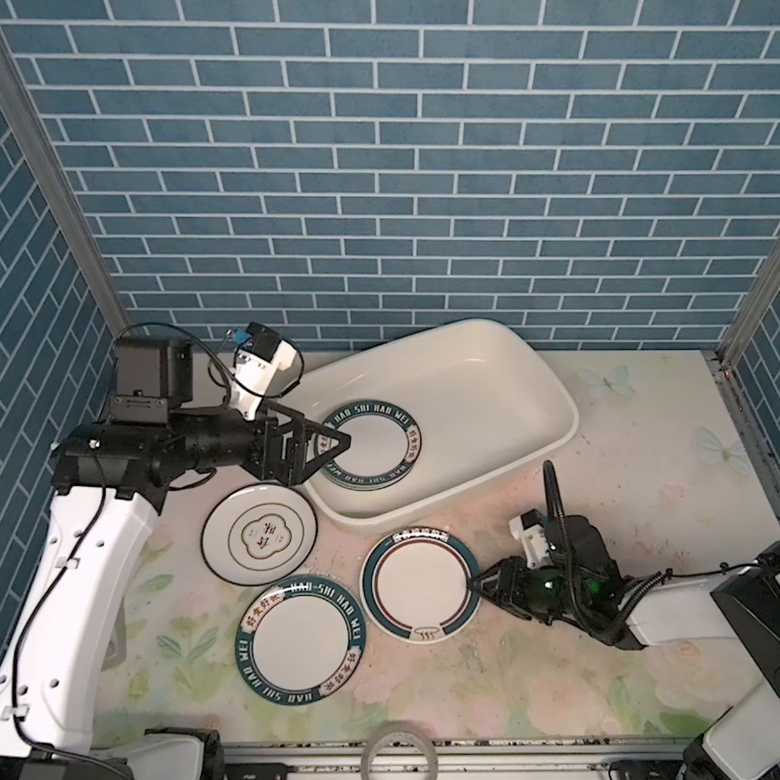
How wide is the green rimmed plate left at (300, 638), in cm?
17.5
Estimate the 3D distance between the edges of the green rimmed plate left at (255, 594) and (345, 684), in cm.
18.0
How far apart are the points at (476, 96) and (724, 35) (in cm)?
33.5
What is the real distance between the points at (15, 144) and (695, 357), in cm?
122.5
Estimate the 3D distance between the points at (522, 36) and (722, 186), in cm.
41.3
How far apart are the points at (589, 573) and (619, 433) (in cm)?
44.5
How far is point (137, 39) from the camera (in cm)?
82.7
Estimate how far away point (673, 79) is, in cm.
87.2
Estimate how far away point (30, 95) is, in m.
0.881
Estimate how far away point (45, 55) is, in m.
0.842
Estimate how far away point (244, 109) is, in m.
0.903
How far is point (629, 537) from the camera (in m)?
0.987
